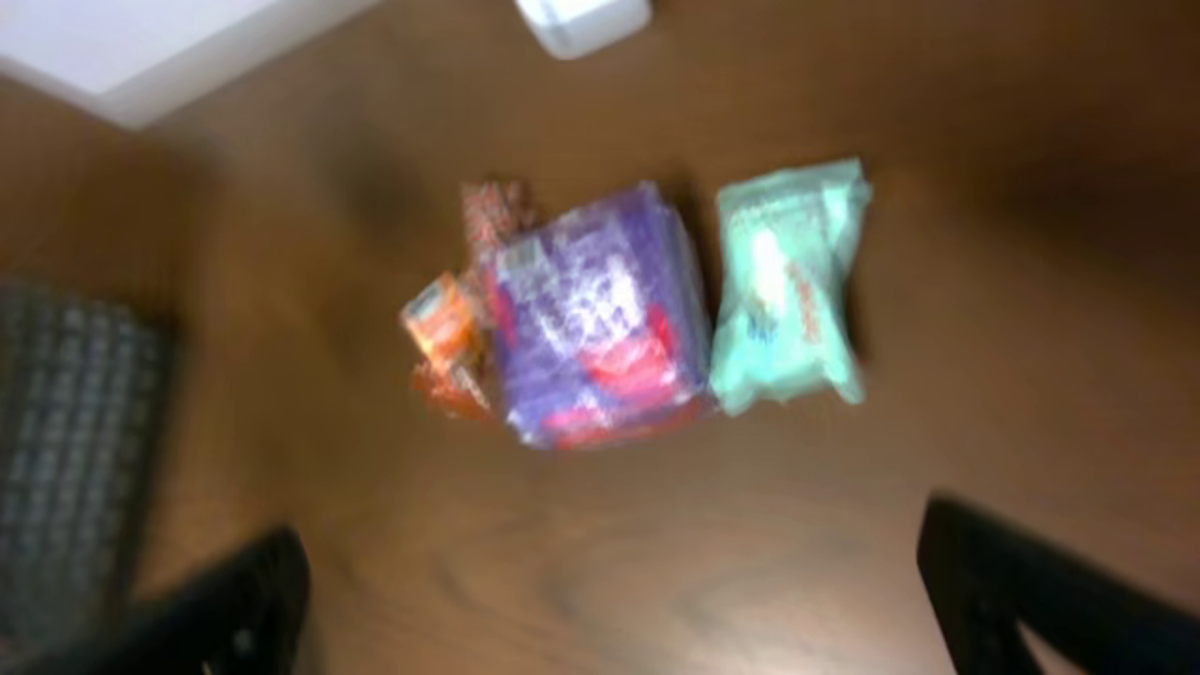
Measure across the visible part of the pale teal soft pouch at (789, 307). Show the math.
Actual size ≈ 13.6 cm
Edge pixels: (787, 399), (793, 169)
Size in the image = √((793 − 787)² + (399 − 169)²) = 230 px
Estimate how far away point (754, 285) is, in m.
0.33
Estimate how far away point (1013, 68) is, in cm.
32.0
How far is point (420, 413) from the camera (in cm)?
47.3
